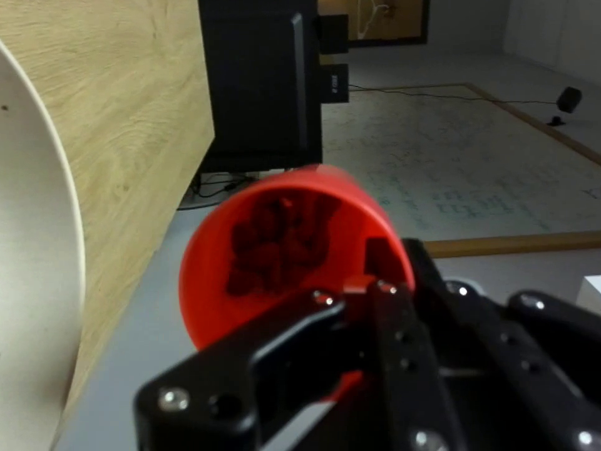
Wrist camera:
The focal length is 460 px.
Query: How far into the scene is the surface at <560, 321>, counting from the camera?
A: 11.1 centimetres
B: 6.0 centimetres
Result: A: 11.1 centimetres
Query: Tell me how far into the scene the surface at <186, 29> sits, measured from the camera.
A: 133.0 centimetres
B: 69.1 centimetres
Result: B: 69.1 centimetres
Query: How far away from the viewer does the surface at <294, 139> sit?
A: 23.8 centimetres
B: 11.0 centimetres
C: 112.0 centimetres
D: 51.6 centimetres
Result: C: 112.0 centimetres
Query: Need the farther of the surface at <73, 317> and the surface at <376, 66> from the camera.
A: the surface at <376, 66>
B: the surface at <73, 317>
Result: A: the surface at <376, 66>
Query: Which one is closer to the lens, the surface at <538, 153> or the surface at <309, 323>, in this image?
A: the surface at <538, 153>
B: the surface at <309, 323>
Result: B: the surface at <309, 323>
